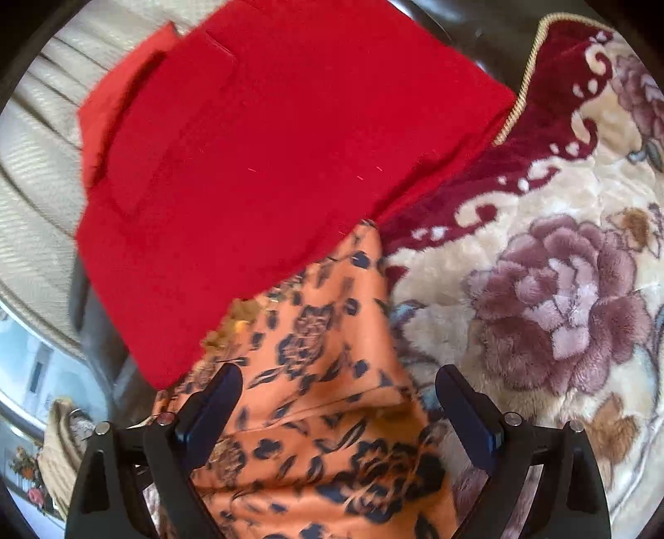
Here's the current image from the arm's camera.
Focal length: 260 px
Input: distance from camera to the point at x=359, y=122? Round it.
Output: roughly 24 cm
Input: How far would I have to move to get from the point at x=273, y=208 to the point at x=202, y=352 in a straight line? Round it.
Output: roughly 29 cm
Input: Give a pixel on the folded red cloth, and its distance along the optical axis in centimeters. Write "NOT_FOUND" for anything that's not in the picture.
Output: x=265, y=166, 27 cm
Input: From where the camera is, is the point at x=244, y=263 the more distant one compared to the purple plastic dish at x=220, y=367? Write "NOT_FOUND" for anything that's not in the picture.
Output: NOT_FOUND
